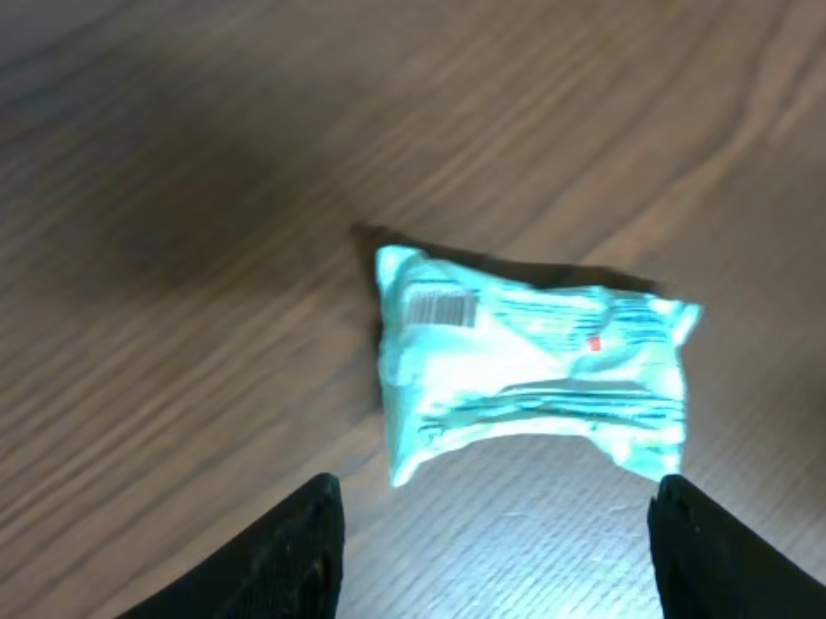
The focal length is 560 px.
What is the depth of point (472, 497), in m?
0.218
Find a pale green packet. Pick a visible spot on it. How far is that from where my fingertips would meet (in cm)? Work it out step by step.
Where the fingertips would meet: pixel (487, 508), depth ≈ 9.5 cm
Pale green packet: pixel (513, 360), depth ≈ 18.9 cm
Ahead = object depth - fingertip depth = 18.9 - 9.5 = 9.4 cm
Right of the fingertips ≈ 0.8 cm
Down from the fingertips ≈ -1.7 cm
Total distance = sqrt(ahead^2 + right^2 + down^2) = sqrt(9.4^2 + 0.8^2 + (-1.7)^2) = 9.6 cm
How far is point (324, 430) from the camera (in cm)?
20.9
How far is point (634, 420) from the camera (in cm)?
18.9
